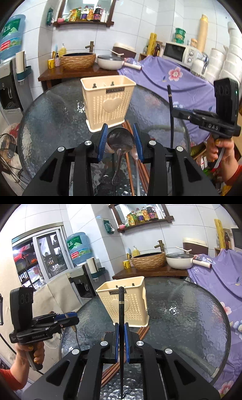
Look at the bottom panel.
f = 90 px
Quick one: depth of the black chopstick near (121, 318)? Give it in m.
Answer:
0.118 meters or so.
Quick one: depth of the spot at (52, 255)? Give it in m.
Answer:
0.895 meters or so.
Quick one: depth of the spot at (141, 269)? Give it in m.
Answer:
0.888 meters or so.
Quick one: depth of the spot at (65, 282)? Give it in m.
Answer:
1.044 meters or so.
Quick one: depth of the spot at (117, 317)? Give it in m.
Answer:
0.326 meters or so.
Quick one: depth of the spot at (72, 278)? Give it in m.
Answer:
1.079 meters or so.
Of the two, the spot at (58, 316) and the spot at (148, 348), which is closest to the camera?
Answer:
That's the spot at (148, 348).
